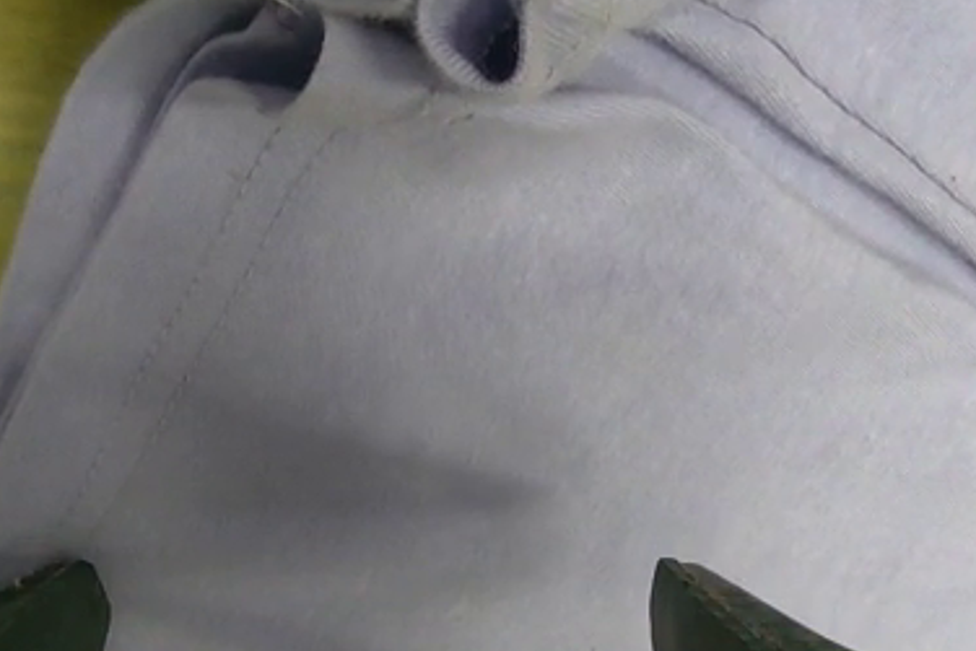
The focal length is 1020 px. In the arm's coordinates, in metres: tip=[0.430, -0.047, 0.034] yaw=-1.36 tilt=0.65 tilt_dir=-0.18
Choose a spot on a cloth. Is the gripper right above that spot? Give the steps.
Cloth: at (751, 211)
Where the gripper would land: (352, 545)
Offset right in the image ≈ 0.066 m
Offset up in the image ≈ 0.051 m
Image right, in the arm's axes = (cos(yaw), sin(yaw)) = (cos(-1.36), sin(-1.36)) = (0.209, -0.978)
Image up, in the arm's axes = (-sin(yaw), cos(yaw)) = (0.978, 0.209)
Move = offset right · image right + offset up · image up = 0.066 · (0.209, -0.978) + 0.051 · (0.978, 0.209) = (0.064, -0.054) m
New position = tip + move = (0.430, -0.047) + (0.064, -0.054) = (0.494, -0.101) m
Distance to move = √(0.064² + (-0.054)²) = 0.084 m
Lined up (within 0.02 m)? 0.084 ≥ 0.02, so no
